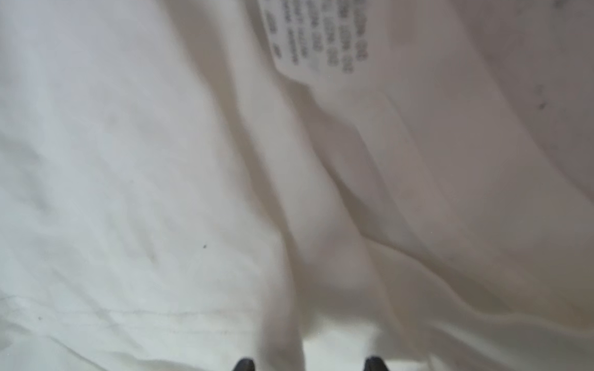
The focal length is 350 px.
Q1. Can you tell if the point at x=249, y=159 is closer to the camera than the point at x=61, y=361? Return a boolean.
A1. True

Q2. How far is the point at x=61, y=361 from the point at x=312, y=57 in meters?
A2. Straight line: 0.168 m.

Q3. Which of these is closer to the viewer: the point at x=162, y=336 or the point at x=312, y=57?
A3. I'd say the point at x=312, y=57.

Q4. Distance from camera to the point at x=267, y=341: does it exceed 0.2 m? Return a boolean.
A4. False

Q5. Is the point at x=122, y=336 in excess of 0.2 m from the lens? Return a boolean.
A5. False

Q6. I want to know how far the point at x=205, y=171 is from the camera. In meters, please.
A6. Roughly 0.087 m.

Q7. Distance, the point at x=162, y=336 to the point at x=249, y=159 in meters?
A7. Best guess: 0.073 m.

Q8. What distance is there between the point at x=122, y=336 and the point at x=205, y=171 in meters?
A8. Roughly 0.079 m.

